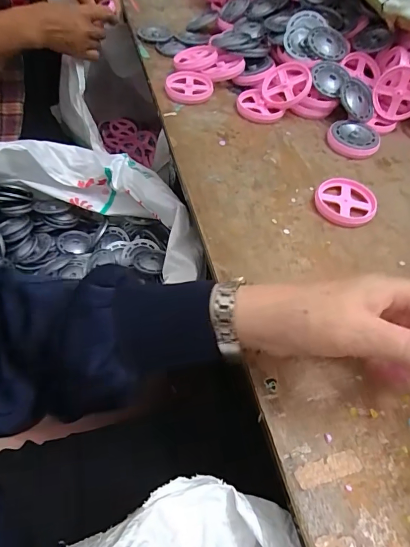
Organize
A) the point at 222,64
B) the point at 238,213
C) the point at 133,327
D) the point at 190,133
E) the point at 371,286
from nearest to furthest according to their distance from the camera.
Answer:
the point at 371,286
the point at 133,327
the point at 238,213
the point at 190,133
the point at 222,64

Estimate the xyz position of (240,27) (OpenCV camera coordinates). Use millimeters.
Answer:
(56, -385, 611)

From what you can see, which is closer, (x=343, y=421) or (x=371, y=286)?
(x=371, y=286)

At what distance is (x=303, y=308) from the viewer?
24.1 centimetres

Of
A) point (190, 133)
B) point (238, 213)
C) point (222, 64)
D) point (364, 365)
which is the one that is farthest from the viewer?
point (222, 64)

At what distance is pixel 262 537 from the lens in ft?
0.909

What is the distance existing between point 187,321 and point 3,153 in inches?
17.63

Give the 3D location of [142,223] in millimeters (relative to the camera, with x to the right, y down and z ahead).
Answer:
(-95, -76, 593)

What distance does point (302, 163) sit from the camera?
474mm

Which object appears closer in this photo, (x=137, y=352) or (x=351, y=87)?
(x=137, y=352)

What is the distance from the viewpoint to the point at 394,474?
27.1 cm

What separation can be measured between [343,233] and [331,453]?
221 millimetres

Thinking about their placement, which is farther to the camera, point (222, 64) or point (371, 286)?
point (222, 64)

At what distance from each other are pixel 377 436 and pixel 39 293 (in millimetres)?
269

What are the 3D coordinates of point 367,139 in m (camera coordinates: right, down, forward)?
(0.203, -0.168, 0.490)

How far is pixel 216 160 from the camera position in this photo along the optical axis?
456 mm

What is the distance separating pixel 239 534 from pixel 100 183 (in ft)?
1.652

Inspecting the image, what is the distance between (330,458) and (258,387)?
0.068 metres

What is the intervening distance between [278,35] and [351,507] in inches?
23.66

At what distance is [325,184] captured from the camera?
437 millimetres

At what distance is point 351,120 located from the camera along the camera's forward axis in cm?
50.7

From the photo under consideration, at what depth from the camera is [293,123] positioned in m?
0.522

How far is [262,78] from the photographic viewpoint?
0.545 metres
